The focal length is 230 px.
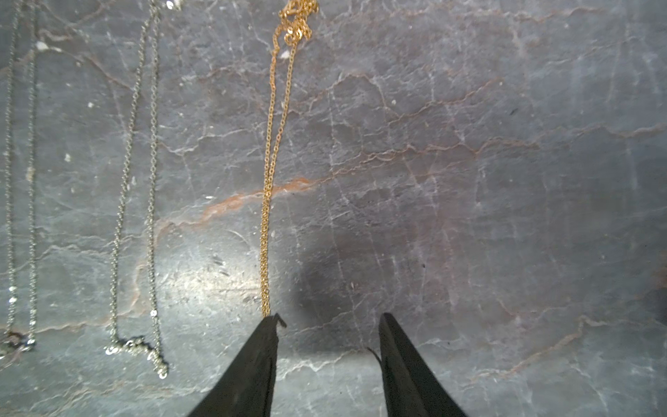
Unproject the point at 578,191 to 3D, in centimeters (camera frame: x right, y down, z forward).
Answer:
(12.7, -0.5, 11.8)

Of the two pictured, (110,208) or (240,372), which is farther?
(110,208)

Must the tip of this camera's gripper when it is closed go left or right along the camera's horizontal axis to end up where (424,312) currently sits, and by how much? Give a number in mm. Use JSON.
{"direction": "right", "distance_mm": 49}

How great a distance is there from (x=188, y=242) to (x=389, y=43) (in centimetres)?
13.3

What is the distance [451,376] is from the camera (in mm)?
123

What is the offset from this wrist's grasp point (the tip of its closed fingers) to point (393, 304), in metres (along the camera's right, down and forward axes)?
(0.033, -0.002, 0.025)

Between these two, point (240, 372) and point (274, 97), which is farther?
point (274, 97)

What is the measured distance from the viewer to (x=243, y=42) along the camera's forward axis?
0.11 m

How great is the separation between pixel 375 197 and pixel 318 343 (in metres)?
0.08

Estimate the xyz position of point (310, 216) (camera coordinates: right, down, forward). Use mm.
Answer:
(-9, 7, 116)

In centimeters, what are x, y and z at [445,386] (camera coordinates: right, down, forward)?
(6.2, 9.1, 12.3)

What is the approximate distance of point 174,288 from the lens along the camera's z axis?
117mm

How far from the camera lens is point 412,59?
4.40 inches

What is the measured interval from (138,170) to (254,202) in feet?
0.19

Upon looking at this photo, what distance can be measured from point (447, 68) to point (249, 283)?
0.14m

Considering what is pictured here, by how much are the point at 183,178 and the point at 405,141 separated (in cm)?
10.9

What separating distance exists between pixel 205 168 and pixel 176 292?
0.196 feet

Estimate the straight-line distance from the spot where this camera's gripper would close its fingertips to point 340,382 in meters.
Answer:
0.05

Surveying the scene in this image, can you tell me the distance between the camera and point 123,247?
11.5 cm

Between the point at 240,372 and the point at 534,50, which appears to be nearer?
the point at 240,372

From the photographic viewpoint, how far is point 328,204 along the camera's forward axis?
11.6 centimetres

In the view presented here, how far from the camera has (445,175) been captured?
11.6cm

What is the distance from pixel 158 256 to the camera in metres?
0.12

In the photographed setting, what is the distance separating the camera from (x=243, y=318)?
0.389 ft

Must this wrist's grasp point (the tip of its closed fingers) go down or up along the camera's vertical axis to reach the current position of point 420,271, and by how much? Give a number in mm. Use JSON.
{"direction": "up", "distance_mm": 18}
